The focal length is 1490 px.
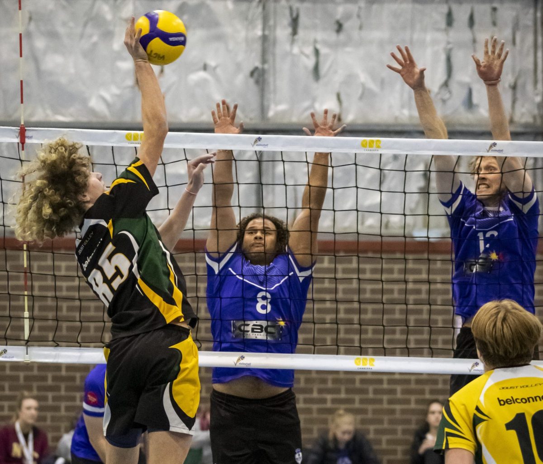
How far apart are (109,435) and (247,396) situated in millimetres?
2168

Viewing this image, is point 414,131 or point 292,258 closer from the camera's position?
point 292,258

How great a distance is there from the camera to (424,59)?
62.8 ft

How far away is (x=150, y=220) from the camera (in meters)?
6.74

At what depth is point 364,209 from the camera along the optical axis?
1881 cm

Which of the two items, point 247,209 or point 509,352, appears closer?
point 509,352

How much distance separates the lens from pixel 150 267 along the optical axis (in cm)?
646

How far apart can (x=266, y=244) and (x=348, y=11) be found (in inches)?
405

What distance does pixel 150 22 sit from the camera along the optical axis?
757 cm

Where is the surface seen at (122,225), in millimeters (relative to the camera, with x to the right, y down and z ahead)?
(-647, -28, 6480)

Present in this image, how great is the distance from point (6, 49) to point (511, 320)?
48.1 ft

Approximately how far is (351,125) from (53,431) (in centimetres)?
533

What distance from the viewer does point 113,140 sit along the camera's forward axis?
871 centimetres

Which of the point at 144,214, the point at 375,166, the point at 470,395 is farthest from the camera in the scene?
the point at 375,166

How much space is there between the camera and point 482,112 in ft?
63.1

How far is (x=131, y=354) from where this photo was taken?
250 inches

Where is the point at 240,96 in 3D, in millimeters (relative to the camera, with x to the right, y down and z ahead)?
(-398, -1742, 19203)

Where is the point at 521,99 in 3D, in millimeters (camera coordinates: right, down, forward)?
(3212, -1709, 19234)

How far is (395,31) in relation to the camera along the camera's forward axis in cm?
1920

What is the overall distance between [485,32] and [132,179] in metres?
13.4

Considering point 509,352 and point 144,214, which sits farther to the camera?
point 144,214

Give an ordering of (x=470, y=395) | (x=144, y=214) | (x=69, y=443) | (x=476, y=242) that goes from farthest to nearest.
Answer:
(x=69, y=443) > (x=476, y=242) > (x=144, y=214) > (x=470, y=395)

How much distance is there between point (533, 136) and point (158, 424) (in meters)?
13.7
